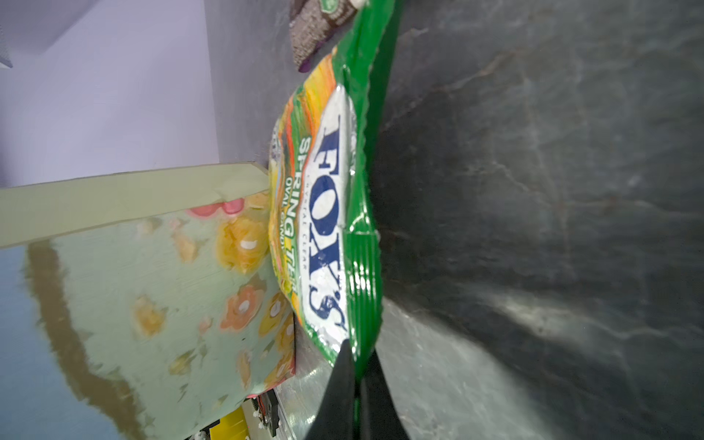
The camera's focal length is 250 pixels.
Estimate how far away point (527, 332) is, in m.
0.078
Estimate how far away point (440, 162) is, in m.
0.096
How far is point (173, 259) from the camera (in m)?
0.161
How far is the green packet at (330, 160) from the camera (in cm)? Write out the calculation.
Physical span ≈ 10.7 cm
Opposite edges: (318, 347), (338, 44)
Apparent span = sqrt((338 - 318)^2 + (347 - 44)^2) = 304 px
Distance = focal length * physical span / apparent span = 250 * 10.7 / 304 = 8.8 cm
